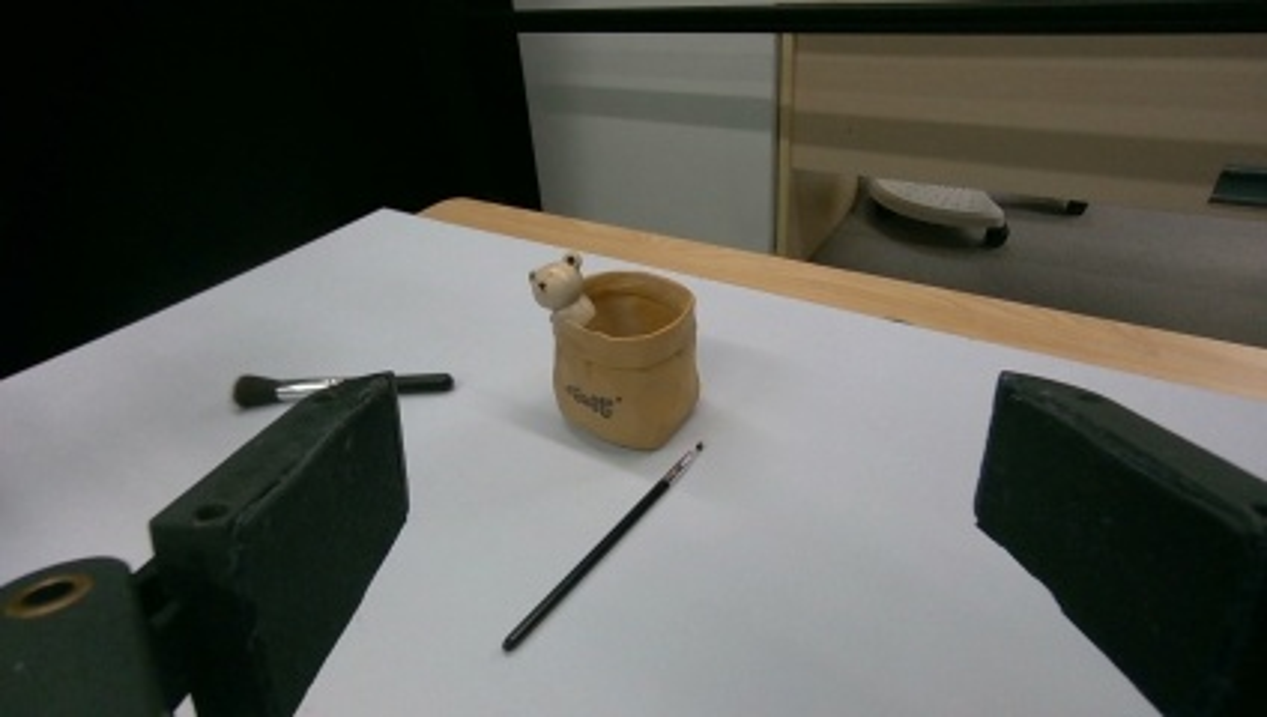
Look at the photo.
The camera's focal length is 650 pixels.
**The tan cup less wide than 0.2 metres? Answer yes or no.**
yes

